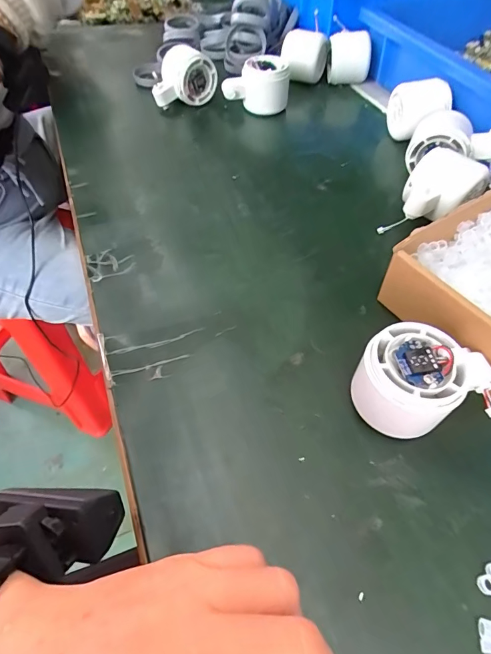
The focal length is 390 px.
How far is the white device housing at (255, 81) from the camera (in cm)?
51.2
